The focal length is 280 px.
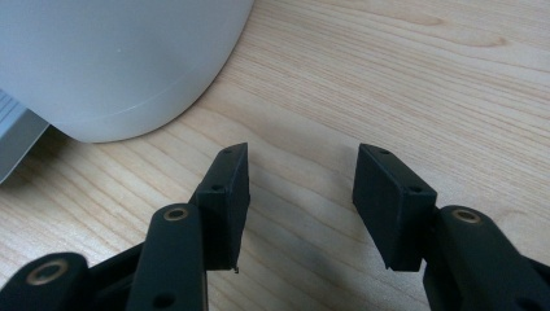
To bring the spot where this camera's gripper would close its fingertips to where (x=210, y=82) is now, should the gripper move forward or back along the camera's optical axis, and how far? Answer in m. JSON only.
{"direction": "forward", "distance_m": 0.020}

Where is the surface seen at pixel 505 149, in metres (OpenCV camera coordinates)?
(0.100, -0.003, 0.121)

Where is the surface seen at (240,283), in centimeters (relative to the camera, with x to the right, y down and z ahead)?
(-1.2, 4.5, 9.8)

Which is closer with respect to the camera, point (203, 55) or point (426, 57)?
point (203, 55)

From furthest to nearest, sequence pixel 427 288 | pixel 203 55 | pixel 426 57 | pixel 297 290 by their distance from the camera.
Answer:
pixel 426 57 > pixel 203 55 > pixel 297 290 > pixel 427 288

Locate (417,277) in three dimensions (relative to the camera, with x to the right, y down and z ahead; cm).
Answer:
(4.9, 4.2, 9.6)

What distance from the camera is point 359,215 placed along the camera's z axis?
0.348 ft

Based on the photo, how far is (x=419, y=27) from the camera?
156 mm

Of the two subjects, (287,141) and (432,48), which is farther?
(432,48)

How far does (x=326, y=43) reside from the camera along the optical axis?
0.151 m

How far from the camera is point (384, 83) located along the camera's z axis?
138 millimetres

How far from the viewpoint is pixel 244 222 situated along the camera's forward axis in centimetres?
10.1

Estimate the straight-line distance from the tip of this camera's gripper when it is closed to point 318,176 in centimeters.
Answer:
1.0

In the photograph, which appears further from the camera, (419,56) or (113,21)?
(419,56)

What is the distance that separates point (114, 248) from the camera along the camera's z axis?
0.103m

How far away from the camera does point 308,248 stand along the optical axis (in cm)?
10.4

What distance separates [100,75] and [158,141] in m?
0.042

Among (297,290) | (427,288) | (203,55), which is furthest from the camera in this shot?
(203,55)

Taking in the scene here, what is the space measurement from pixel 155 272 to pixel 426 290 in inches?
2.51

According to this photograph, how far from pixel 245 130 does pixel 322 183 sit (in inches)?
1.63

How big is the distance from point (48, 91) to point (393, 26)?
0.531 feet

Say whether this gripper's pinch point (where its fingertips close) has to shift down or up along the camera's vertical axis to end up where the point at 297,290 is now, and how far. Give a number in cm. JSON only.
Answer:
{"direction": "down", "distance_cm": 3.8}

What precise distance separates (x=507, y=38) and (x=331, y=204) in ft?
0.453

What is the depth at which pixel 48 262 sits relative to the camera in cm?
5.4

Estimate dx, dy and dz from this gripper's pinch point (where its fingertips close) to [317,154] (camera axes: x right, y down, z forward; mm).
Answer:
(10, -9, 9)

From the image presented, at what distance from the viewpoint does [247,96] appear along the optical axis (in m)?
0.135
